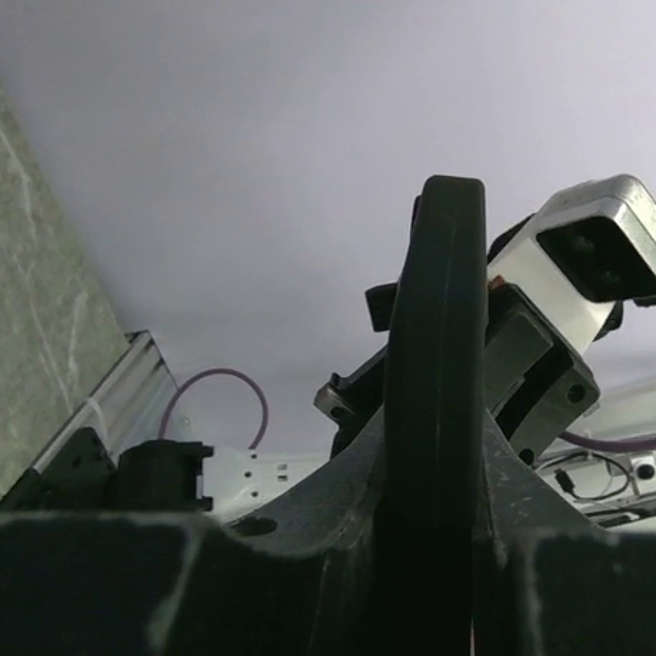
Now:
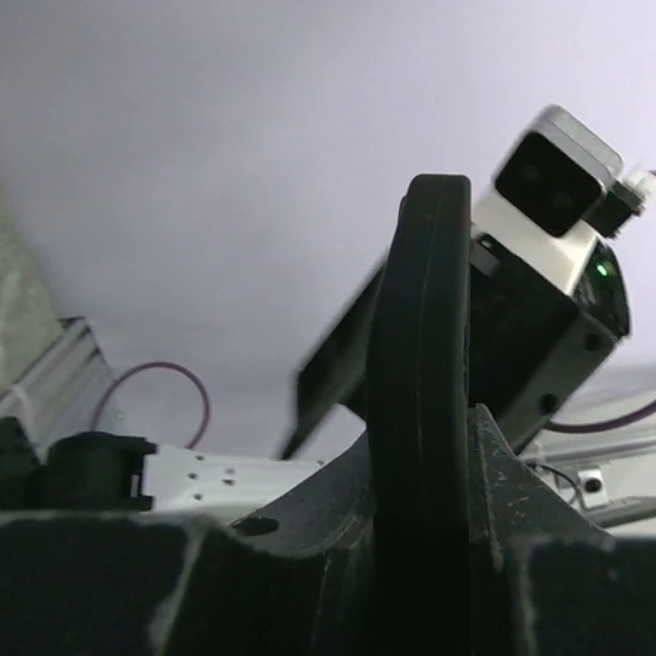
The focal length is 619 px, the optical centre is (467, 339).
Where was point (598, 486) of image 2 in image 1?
[651, 473]
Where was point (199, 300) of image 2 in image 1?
[251, 308]
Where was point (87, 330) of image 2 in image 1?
[151, 343]
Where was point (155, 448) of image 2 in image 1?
[211, 451]
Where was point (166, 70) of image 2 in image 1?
[206, 92]
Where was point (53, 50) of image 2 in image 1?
[104, 83]
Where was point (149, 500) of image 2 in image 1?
[209, 501]
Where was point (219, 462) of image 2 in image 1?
[272, 459]
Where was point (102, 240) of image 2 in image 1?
[159, 257]
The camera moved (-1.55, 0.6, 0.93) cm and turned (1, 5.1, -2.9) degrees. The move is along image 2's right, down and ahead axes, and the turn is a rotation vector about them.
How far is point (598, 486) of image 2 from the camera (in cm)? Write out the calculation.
Same point in image 1: (651, 473)
Lens distortion: small
With the camera's turn undone = (651, 473) rotated by (-1, -5.1, 2.9) degrees = (586, 489)
Parallax in x = 586 - 598 = -12 px
Pixels from centre = 586 - 467 = 119 px
Depth = (focal length * move right - pixels from centre * move ahead) / parallax = (619 * (-1.55) - 119 * 0.93) / (-12) = (-959.45 - 110.67) / (-12) = -1070.12 / (-12) = 89.2 cm
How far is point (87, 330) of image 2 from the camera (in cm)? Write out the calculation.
Same point in image 1: (151, 343)
Lens distortion: small
With the camera's turn undone = (151, 343) rotated by (-1, -5.1, 2.9) degrees = (78, 336)
Parallax in x = 78 - 87 = -9 px, too small to triangulate
Depth by eye ≈ 73.7 cm
